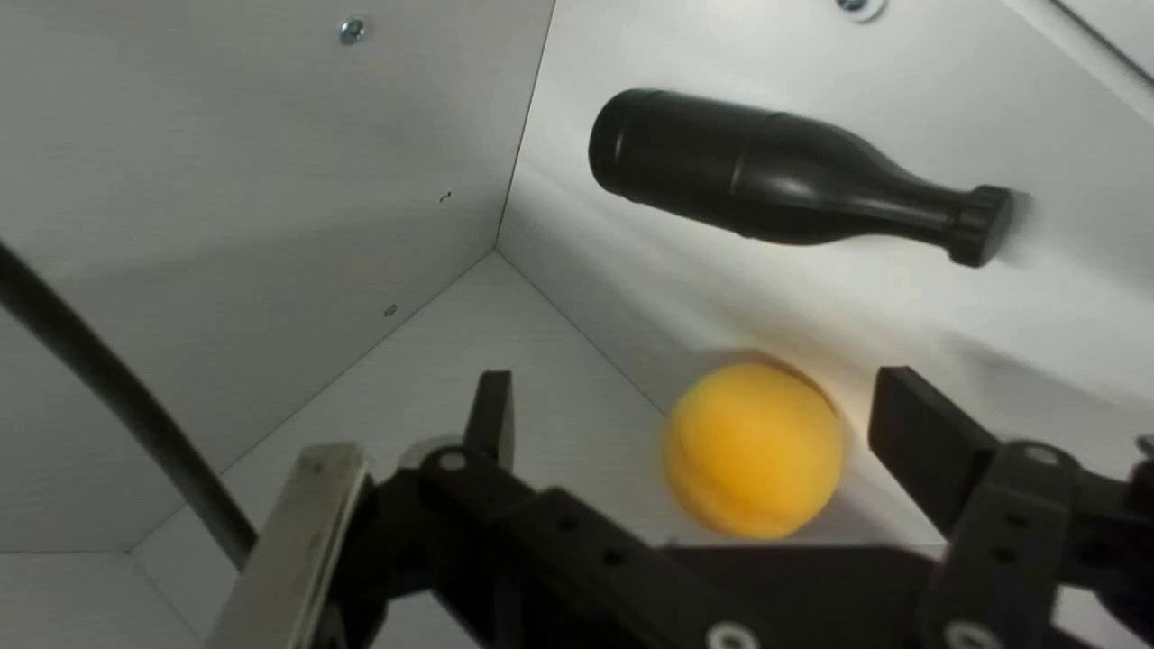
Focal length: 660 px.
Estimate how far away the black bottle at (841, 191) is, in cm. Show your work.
True span ≈ 12.0 cm
Endpoints: (591, 137), (1011, 228)
Span in pixels = √((1011 − 591)² + (228 − 137)²) = 430 px
Depth = focal length × true span / span in pixels = 660 × 12.0 / 430 = 18.4 cm
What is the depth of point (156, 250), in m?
0.16
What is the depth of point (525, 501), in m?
0.10
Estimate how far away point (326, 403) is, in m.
0.33
